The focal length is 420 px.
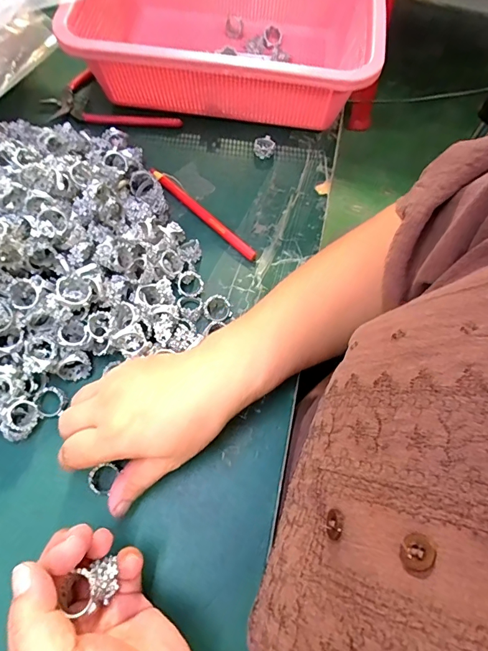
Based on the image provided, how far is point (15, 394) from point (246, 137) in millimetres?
329

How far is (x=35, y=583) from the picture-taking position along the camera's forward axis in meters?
0.195

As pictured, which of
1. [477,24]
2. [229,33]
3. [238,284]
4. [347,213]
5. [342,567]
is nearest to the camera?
[342,567]

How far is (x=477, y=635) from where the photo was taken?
13.4 centimetres

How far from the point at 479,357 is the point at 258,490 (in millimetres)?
191

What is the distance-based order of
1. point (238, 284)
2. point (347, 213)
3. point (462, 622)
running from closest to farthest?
point (462, 622) → point (238, 284) → point (347, 213)

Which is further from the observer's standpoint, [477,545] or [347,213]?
[347,213]

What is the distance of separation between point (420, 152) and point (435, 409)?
1597 mm

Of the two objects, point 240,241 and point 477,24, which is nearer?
point 240,241

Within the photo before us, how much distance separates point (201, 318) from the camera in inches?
14.00

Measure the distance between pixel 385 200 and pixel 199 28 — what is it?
0.952 m

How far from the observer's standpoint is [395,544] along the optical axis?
6.34 inches

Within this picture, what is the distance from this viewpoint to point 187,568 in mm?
280

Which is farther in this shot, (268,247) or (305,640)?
(268,247)

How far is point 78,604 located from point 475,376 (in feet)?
0.789

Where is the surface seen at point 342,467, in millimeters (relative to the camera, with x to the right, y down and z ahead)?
(46, 66, 194)

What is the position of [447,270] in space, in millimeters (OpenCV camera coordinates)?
(117, -32, 239)

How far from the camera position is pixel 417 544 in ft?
0.516

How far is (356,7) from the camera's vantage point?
1.443 ft

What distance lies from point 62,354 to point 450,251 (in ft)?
0.915

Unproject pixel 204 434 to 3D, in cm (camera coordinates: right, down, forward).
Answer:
(-2.5, 6.9, 26.2)

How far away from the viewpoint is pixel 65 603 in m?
0.230

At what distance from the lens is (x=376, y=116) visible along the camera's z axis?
139.7 cm
